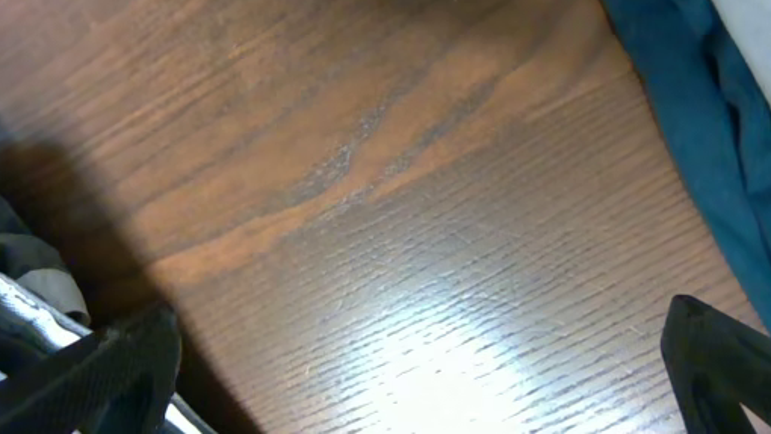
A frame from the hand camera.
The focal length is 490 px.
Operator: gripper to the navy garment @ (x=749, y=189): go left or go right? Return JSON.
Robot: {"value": "right"}
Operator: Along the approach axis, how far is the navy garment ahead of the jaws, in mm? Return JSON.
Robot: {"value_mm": 99}
